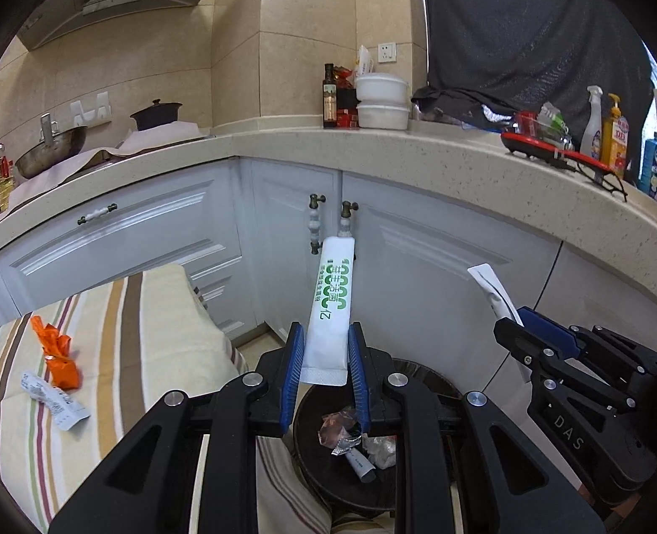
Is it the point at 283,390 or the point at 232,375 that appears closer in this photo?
the point at 283,390

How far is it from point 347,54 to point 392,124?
42.3 cm

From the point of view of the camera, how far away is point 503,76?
0.516 metres

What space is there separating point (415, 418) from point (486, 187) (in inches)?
9.51

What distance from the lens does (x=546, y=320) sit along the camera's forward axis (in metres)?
0.122

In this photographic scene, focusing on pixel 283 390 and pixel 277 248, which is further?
pixel 277 248

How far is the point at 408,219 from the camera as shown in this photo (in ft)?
1.135

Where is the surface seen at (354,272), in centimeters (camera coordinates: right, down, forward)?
(4.7, 1.1, 47.4)

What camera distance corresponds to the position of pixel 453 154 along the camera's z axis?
0.232m

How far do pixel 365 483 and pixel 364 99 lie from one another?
0.976 metres

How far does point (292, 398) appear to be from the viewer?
8.1 centimetres

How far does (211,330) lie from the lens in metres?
0.259

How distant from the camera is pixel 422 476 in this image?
0.042 meters

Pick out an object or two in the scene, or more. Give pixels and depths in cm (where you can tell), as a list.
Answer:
- striped cloth [128, 323]: 24.8 cm
- printed paper slip [55, 402]
- orange wrapper [58, 352]
- red tray [549, 151]
- dark trash bin [311, 467]: 28.4 cm
- plain white packet [492, 289]: 15.4 cm

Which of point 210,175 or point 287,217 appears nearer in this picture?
point 287,217

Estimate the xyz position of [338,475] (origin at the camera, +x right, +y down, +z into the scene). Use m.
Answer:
(0.017, 0.336, 0.319)

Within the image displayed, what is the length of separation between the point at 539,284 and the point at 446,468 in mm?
286

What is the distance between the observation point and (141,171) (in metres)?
0.471
